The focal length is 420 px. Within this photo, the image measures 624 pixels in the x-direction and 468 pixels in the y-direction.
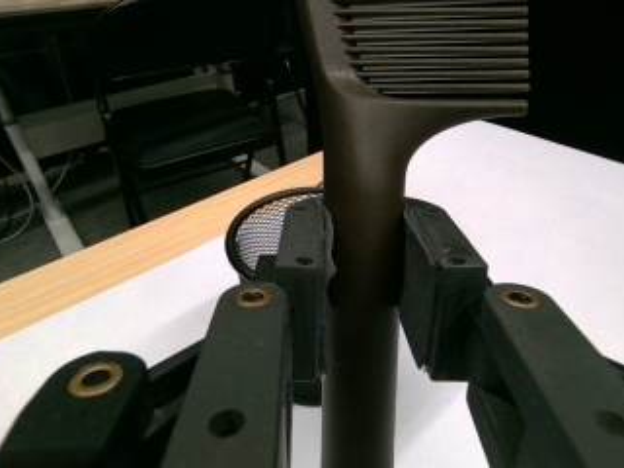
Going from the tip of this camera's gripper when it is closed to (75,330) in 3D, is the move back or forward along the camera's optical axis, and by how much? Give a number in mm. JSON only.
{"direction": "forward", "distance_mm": 194}

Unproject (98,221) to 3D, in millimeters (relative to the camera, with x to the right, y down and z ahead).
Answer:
(-787, -47, 1602)

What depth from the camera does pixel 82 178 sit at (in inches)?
73.43

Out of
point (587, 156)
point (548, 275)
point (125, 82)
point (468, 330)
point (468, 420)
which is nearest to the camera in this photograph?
point (468, 330)

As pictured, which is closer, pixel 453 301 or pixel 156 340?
pixel 453 301

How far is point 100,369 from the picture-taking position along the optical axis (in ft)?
0.203

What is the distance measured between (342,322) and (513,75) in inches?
2.45

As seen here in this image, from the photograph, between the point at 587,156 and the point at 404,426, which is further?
the point at 587,156

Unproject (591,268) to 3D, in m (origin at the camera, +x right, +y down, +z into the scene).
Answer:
(0.231, 0.028, 0.335)

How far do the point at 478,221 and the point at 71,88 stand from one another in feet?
5.839

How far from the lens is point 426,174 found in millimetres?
468

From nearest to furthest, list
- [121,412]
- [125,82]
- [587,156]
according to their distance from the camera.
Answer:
[121,412] → [587,156] → [125,82]

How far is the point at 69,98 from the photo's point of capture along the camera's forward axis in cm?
168.8

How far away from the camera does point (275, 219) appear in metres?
0.259

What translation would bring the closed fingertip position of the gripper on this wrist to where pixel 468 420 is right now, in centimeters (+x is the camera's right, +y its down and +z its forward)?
(7.4, 10.5, 12.6)

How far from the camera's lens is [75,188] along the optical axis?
5.927 feet

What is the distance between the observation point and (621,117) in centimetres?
89.3

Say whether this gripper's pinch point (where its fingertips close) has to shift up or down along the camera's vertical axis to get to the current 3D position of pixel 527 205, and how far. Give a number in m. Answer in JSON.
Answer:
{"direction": "up", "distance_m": 0.030}

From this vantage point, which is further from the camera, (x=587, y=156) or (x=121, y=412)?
(x=587, y=156)

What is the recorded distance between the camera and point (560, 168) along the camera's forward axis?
0.470 metres

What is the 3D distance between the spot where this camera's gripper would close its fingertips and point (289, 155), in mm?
1921

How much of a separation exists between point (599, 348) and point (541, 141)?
1.109 ft

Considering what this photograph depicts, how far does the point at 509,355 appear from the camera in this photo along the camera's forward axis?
0.060 m

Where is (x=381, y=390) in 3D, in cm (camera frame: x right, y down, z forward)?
(1.6, 3.7, 9.8)

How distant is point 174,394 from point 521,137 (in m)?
0.578

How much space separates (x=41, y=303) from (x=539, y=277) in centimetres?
40.6

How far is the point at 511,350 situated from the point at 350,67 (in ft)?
0.196
